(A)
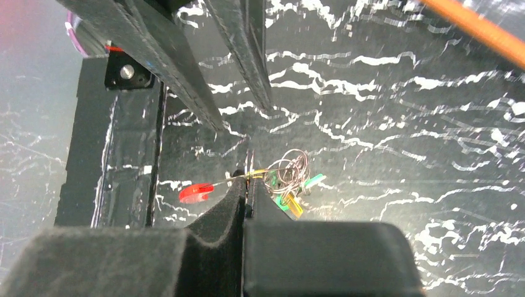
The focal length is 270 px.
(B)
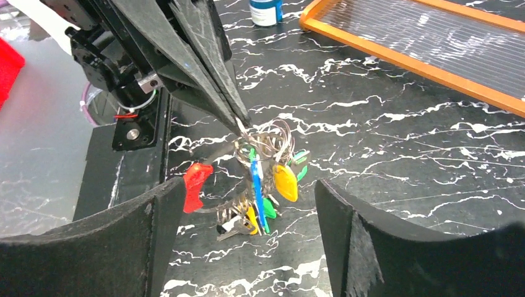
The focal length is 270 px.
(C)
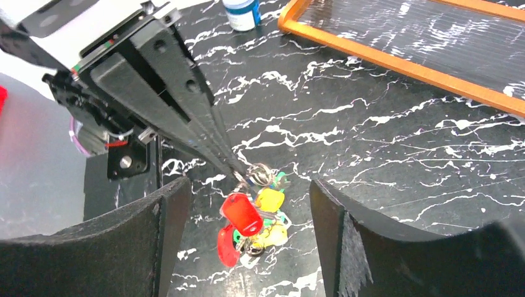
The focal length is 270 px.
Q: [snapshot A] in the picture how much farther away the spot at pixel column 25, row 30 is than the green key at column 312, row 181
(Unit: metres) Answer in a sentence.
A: The depth offset of the spot at pixel column 25, row 30 relative to the green key at column 312, row 181 is 0.101 m.
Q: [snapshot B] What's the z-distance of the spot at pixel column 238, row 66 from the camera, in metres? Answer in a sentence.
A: The depth of the spot at pixel column 238, row 66 is 0.482 m.
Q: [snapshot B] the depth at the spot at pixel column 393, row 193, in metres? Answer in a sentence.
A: The spot at pixel column 393, row 193 sits 0.336 m from the camera.
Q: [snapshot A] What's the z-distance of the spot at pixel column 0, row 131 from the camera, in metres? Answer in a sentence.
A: Seen from the camera, the spot at pixel column 0, row 131 lies at a depth of 0.375 m.
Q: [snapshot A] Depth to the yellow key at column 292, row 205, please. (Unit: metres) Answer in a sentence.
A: The camera sees the yellow key at column 292, row 205 at a depth of 0.314 m.
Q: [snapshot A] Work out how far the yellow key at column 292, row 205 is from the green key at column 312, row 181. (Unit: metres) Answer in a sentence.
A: A straight line from the yellow key at column 292, row 205 to the green key at column 312, row 181 would be 0.038 m long.
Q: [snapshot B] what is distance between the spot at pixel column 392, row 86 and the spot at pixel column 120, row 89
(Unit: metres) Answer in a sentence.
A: In the real scene, the spot at pixel column 392, row 86 and the spot at pixel column 120, row 89 are separated by 0.419 m, point to point.
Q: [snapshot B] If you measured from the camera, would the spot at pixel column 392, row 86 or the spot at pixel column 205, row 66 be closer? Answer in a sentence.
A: Of the spot at pixel column 392, row 86 and the spot at pixel column 205, row 66, nearest the camera position is the spot at pixel column 205, row 66.
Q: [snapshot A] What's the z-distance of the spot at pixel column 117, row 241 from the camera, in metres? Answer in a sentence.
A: Looking through the camera, the spot at pixel column 117, row 241 is about 0.032 m away.
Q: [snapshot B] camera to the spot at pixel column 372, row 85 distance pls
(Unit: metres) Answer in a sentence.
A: Relative to the camera, the spot at pixel column 372, row 85 sits at a depth of 0.429 m.
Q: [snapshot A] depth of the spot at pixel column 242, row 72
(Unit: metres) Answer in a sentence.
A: The scene depth at the spot at pixel column 242, row 72 is 0.124 m.
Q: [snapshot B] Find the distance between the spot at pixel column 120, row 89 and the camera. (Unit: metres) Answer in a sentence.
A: The spot at pixel column 120, row 89 lies at roughly 0.399 m from the camera.
